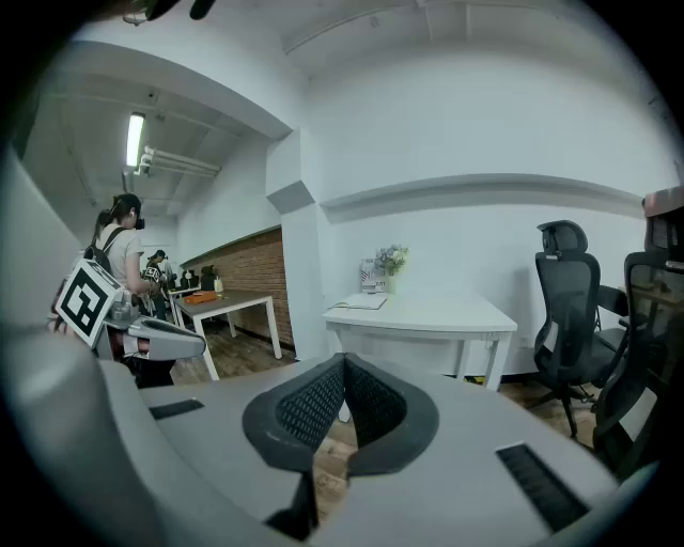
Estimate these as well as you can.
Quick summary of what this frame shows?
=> A fisheye view past a grey gripper with black ridged fingers into a white-walled room with tables, mesh office chairs and people working on the left.
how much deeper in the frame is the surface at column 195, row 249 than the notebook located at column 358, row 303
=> around 77.9 inches
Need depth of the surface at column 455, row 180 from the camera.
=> around 32.7 inches
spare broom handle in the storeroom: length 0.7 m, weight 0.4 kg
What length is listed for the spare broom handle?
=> 0.7 m
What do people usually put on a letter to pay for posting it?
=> A postage stamp
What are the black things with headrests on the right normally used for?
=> They're office chairs, used for sitting at a desk.
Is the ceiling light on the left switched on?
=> Yes, the ceiling light on the left is lit.
